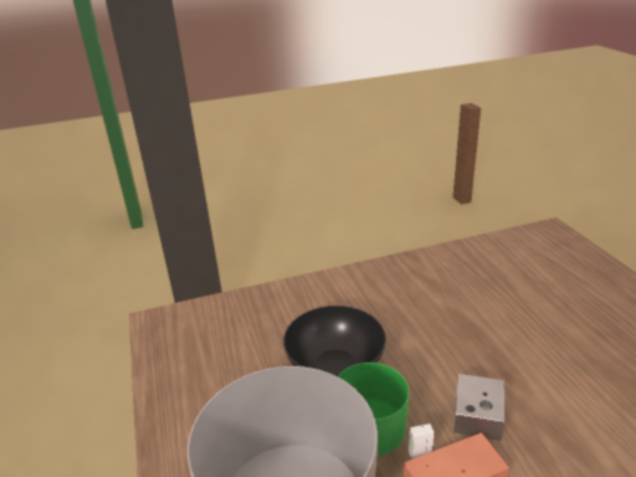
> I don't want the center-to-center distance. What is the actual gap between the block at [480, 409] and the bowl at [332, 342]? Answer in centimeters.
approx. 12.8 cm
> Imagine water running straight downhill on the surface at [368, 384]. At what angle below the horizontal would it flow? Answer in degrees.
approx. 88 degrees
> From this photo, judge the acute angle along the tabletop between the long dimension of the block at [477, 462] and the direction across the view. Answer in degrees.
approx. 21 degrees
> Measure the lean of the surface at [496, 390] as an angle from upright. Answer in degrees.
approx. 90 degrees
